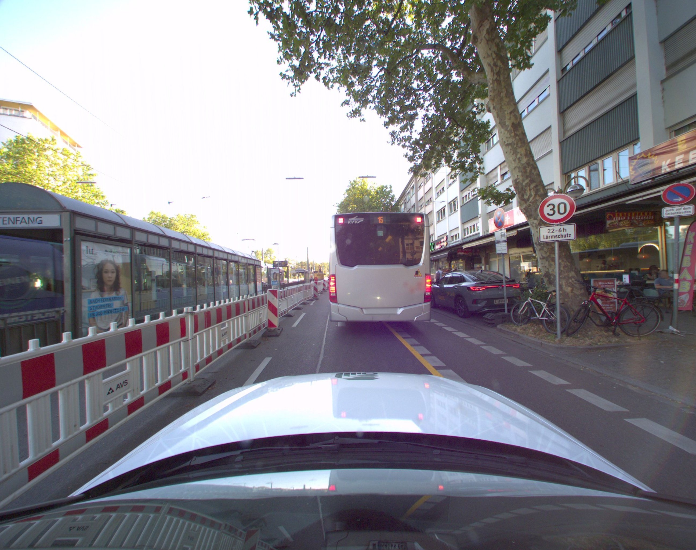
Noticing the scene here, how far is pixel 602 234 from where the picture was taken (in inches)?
470

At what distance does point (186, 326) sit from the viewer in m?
3.50

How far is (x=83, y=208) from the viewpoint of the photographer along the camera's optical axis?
492 centimetres

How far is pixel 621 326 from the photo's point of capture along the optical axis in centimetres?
531

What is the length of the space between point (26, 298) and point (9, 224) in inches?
85.9

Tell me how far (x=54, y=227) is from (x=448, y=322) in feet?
30.6

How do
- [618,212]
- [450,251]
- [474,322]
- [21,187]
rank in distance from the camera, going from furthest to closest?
[450,251] > [618,212] > [474,322] > [21,187]

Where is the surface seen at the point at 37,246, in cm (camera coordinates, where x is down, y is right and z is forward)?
(-61, -719, 593)

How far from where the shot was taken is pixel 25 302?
5.60 metres

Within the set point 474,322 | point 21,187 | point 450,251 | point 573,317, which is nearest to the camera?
point 21,187

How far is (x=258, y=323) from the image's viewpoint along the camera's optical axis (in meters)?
6.59

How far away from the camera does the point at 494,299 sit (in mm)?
8197

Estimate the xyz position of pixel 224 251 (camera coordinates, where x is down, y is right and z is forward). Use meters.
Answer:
(-0.95, -5.61, 11.37)

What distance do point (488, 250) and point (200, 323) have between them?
19463 millimetres

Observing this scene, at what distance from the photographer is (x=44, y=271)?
6.04m

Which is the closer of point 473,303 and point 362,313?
point 362,313

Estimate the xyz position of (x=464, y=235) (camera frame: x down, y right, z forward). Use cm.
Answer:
(-321, 970, 2259)

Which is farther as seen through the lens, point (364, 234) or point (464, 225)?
point (464, 225)

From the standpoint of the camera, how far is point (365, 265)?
20.8 feet

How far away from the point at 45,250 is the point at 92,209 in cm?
233

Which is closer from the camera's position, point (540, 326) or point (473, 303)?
point (540, 326)

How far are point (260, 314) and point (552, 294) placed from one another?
6.94 meters

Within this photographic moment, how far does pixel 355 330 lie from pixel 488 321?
4.00m
